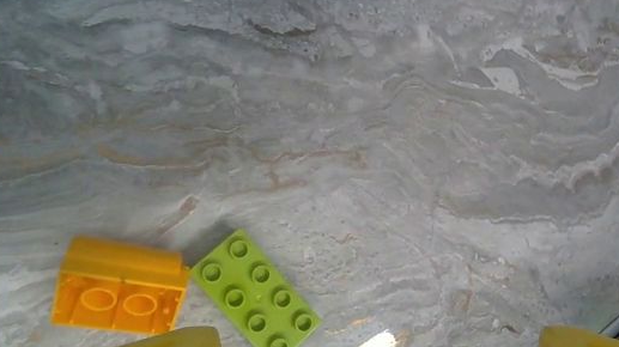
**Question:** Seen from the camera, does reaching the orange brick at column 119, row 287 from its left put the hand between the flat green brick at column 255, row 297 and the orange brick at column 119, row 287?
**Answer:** no

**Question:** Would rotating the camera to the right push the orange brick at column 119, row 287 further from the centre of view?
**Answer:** yes

